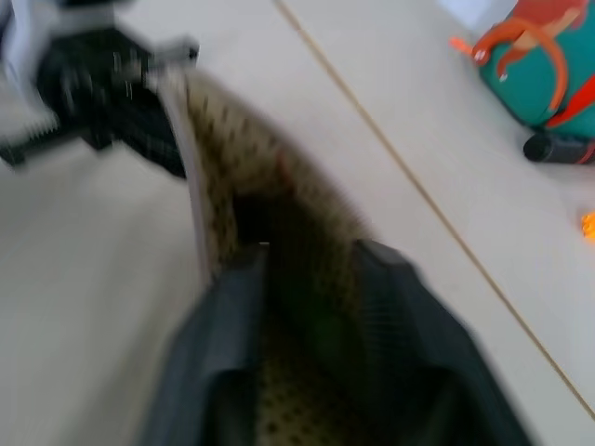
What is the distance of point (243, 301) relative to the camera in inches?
2.69

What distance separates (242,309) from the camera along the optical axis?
0.07 metres

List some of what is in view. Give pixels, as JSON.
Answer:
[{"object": "grey plaid pouch", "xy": [232, 177]}]

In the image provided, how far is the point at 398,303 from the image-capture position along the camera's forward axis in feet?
0.23
